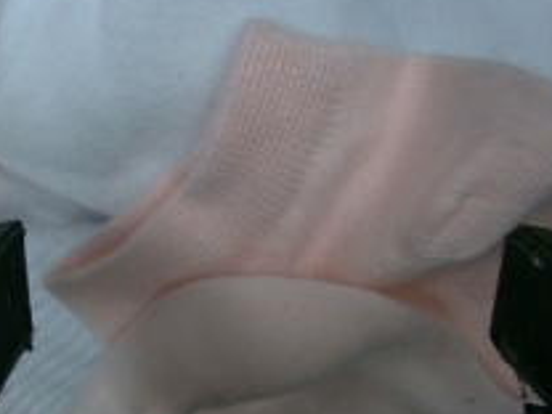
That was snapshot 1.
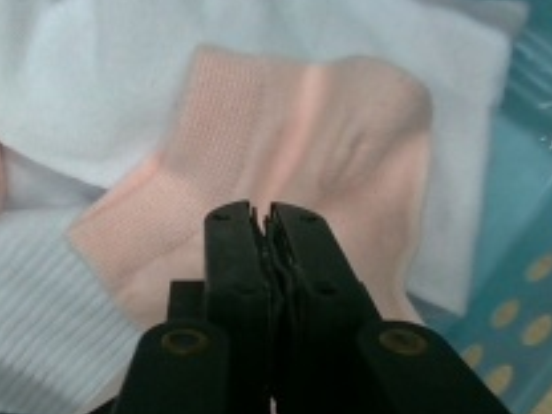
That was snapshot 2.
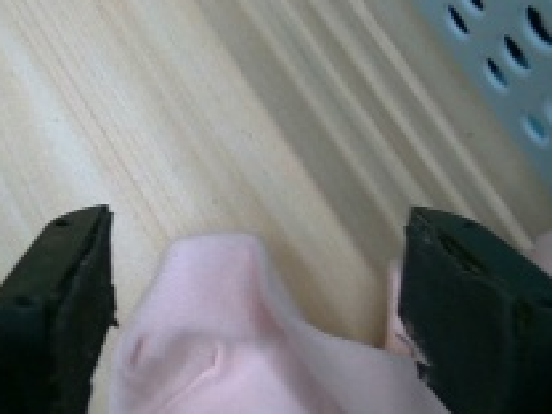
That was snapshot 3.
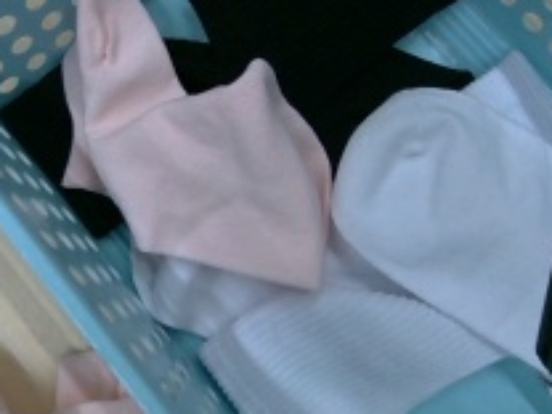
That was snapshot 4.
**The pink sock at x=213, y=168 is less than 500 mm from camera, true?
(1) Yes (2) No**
(1) Yes

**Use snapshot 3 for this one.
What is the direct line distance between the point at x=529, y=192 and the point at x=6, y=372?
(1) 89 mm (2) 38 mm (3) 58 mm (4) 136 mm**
(4) 136 mm

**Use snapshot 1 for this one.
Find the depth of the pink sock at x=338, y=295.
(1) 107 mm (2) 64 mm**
(1) 107 mm

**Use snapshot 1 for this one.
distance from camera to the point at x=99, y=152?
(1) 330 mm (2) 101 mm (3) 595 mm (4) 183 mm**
(2) 101 mm

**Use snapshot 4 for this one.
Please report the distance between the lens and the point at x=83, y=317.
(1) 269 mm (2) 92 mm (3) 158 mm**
(3) 158 mm

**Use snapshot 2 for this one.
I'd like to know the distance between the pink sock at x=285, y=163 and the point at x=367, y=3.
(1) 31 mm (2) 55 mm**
(2) 55 mm

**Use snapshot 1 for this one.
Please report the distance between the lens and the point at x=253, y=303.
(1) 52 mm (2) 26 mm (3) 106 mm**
(3) 106 mm

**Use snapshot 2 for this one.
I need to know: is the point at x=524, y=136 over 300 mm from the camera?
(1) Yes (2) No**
(2) No

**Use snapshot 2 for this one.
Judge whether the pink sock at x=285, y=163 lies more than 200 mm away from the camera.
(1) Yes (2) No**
(2) No

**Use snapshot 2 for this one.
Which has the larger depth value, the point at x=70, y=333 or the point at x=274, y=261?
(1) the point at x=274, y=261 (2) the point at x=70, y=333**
(2) the point at x=70, y=333

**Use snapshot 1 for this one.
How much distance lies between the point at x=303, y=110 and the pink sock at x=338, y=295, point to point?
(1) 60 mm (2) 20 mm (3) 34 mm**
(3) 34 mm

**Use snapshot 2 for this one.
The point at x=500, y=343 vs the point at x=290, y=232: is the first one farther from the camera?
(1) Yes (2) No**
(1) Yes

